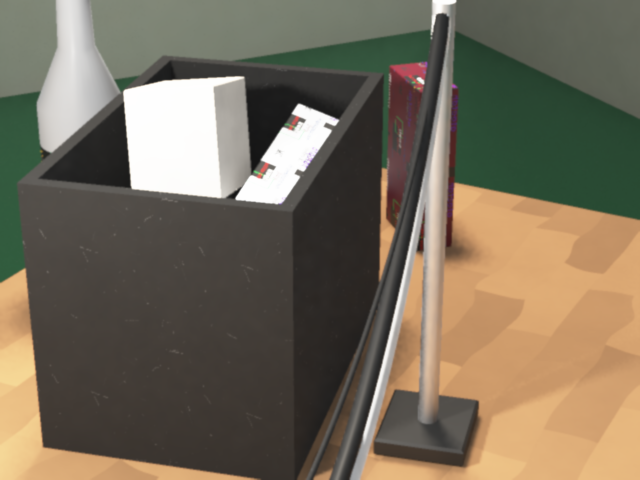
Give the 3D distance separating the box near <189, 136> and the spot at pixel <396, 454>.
0.285 m
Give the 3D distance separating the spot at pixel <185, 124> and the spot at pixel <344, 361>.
0.256 m
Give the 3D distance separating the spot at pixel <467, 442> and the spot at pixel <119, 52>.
3.739 m
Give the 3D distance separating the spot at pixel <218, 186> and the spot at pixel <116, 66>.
3.699 m
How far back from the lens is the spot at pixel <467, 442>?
1.076 m
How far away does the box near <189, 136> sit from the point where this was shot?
1.052 m
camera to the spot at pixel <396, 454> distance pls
1.073 m
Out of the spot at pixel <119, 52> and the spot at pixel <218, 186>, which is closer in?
the spot at pixel <218, 186>
